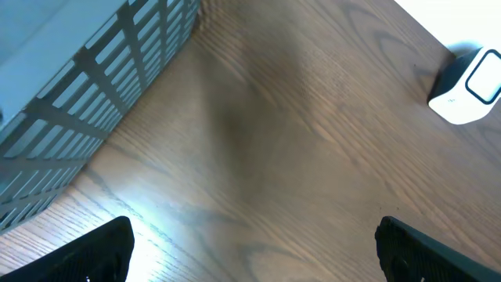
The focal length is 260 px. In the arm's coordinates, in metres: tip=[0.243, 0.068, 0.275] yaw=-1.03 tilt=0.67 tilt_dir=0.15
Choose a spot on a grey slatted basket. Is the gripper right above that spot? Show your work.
Grey slatted basket: pixel (52, 136)
Spot straight below the gripper: (193, 193)
Gap right in the picture ≈ -0.115 m
Gap up in the picture ≈ 0.049 m
Picture right, in the arm's axes = (cos(yaw), sin(yaw)) = (cos(-1.03), sin(-1.03)) = (0.515, -0.857)
Picture up, in the arm's axes = (-sin(yaw), cos(yaw)) = (0.857, 0.515)
Move = gap right × picture right + gap up × picture up = -0.115 × (0.515, -0.857) + 0.049 × (0.857, 0.515) = (-0.017, 0.124) m
New position = tip + move = (0.243, 0.068) + (-0.017, 0.124) = (0.226, 0.192) m
Length of the move = √((-0.017)² + 0.124²) = 0.125 m
Lined up (within 0.02 m)? 0.125 ≥ 0.02, so no
